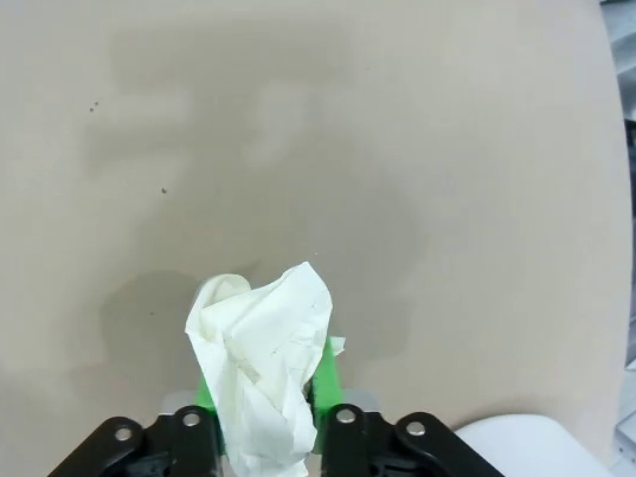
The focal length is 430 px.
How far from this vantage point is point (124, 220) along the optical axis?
13.5 cm

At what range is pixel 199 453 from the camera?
3.50 inches

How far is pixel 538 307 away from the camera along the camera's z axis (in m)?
0.19

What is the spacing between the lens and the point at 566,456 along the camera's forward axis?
172 mm

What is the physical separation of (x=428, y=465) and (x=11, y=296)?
0.490ft

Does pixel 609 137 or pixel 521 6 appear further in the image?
pixel 609 137

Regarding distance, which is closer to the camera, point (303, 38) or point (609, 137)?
point (303, 38)

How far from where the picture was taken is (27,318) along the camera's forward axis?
0.441ft

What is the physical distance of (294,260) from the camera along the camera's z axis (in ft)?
0.51

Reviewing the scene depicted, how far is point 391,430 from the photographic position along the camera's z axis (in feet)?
0.34

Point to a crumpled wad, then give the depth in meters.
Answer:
(261, 372), 0.121 meters

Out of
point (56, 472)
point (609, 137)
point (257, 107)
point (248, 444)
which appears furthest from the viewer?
point (609, 137)

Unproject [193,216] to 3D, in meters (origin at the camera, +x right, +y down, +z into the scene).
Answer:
(-0.042, -0.008, 0.141)

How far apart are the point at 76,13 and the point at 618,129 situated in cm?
24.2

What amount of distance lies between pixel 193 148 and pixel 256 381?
0.08 metres

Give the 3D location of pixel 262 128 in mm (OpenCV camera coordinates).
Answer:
(-18, -36, 138)

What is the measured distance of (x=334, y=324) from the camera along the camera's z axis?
0.545 feet

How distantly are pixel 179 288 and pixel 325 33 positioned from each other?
0.10 meters
